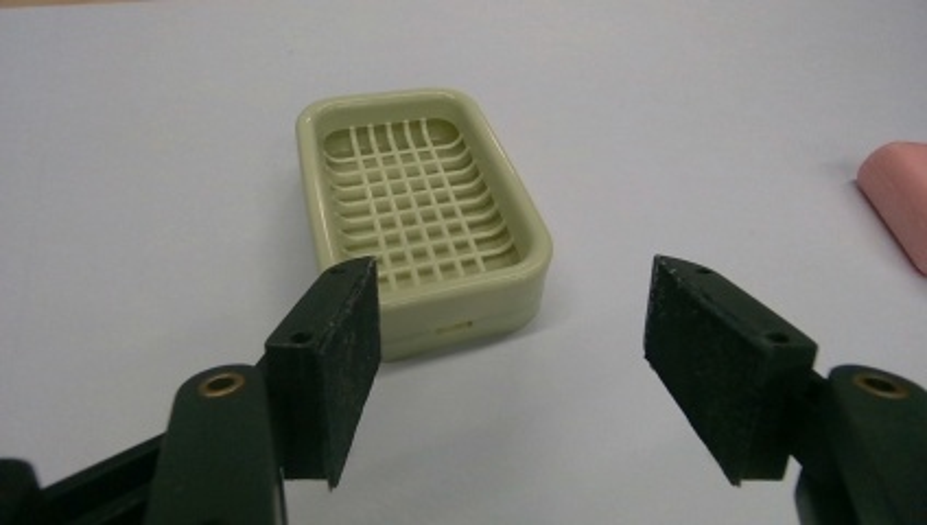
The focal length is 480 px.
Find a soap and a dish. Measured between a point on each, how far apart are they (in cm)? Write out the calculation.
Soap: at (899, 202), depth ≈ 23.5 cm
Dish: at (423, 215), depth ≈ 20.2 cm
Offset in the image plane ≈ 23.5 cm
Depth offset = 23.5 - 20.2 = 3.3 cm
Total distance = √(offset in the image plane² + depth offset²) = √(23.5² + 3.3²) = 23.7 cm
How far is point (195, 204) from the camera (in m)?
0.215
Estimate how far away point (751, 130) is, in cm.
29.1
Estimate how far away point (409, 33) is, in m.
0.328
